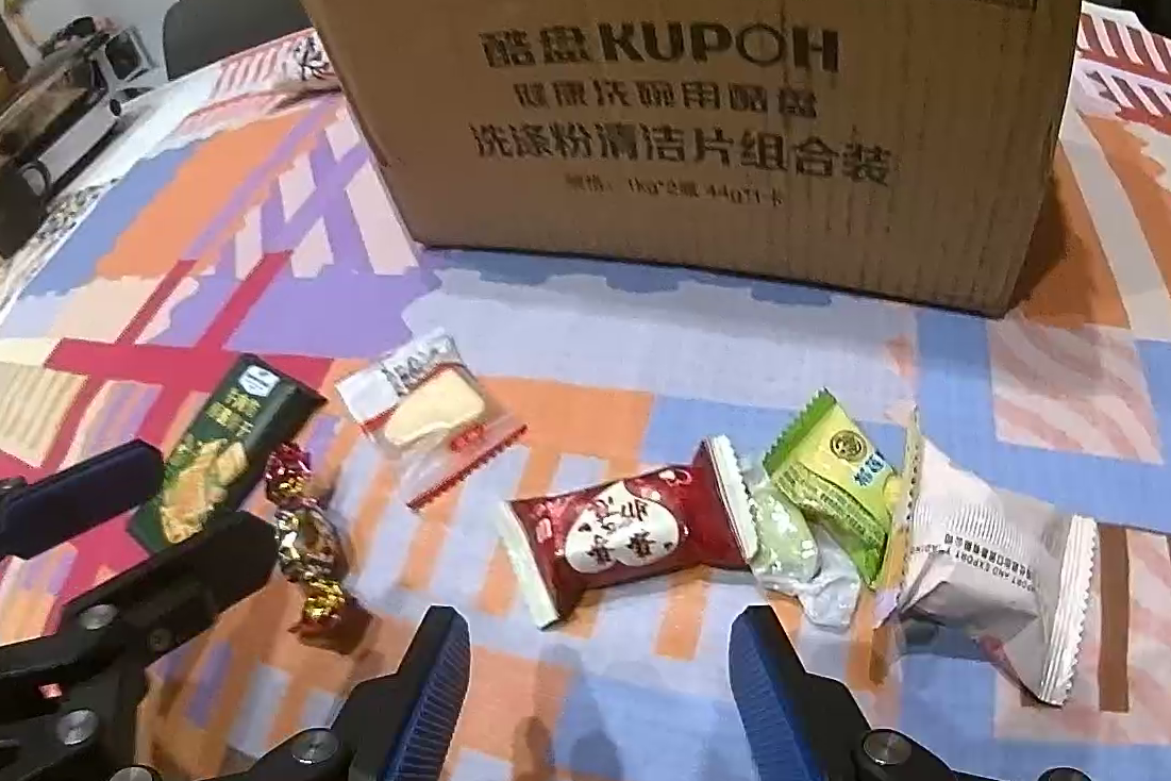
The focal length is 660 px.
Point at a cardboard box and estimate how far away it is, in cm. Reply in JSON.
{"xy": [787, 45], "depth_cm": 13.9}
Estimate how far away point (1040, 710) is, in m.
0.123
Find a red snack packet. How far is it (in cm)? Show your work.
Pixel: (568, 545)
Opposite edges: (515, 569), (748, 495)
Size in pixels = √((748 − 515)² + (569 − 495)²) = 244 px
True size ≈ 6.3 cm
Distance from the camera = focal length × true size / size in pixels = 660 × 6.3 / 244 = 17.0 cm
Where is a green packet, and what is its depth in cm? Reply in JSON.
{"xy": [822, 463], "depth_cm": 15.6}
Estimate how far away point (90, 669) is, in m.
0.085
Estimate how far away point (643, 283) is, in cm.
22.7
